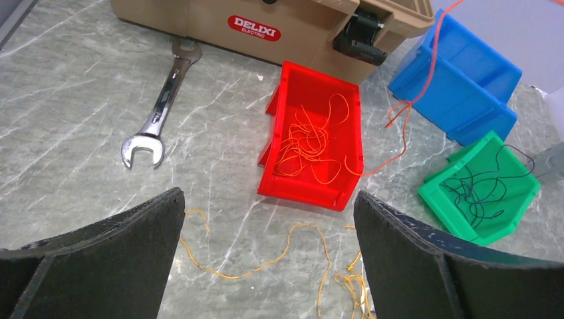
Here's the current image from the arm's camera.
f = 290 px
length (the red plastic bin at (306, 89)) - 18 cm
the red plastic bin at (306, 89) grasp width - 12 cm
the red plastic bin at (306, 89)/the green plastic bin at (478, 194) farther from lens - the green plastic bin
